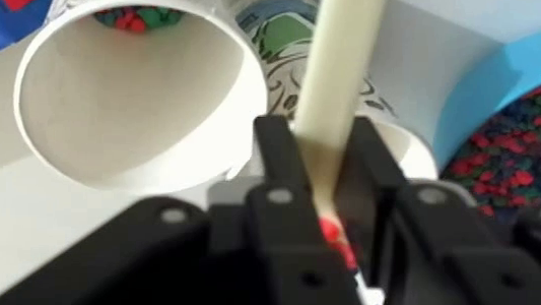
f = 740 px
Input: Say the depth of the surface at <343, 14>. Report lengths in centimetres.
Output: 14.3 centimetres.
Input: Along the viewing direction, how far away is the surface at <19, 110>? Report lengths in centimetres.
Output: 24.6 centimetres.
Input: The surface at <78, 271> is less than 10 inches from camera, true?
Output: Yes.
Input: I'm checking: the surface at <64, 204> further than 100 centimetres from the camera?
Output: No.
